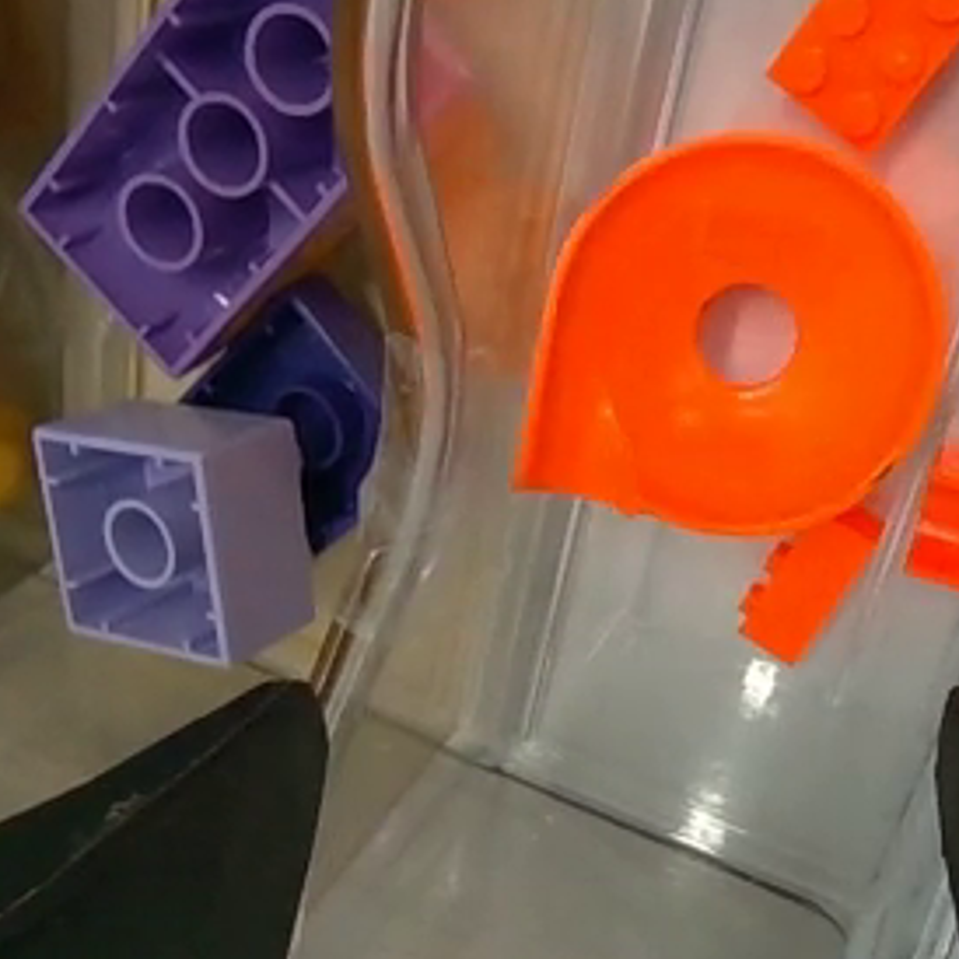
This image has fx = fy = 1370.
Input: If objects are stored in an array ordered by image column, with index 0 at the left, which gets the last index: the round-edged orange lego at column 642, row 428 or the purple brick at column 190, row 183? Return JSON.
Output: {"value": "the round-edged orange lego"}
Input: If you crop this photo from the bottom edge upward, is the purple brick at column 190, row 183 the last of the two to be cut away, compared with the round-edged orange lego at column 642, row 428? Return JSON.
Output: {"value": "yes"}
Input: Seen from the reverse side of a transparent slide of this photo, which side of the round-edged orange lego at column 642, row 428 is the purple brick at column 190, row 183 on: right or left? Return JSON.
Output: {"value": "right"}
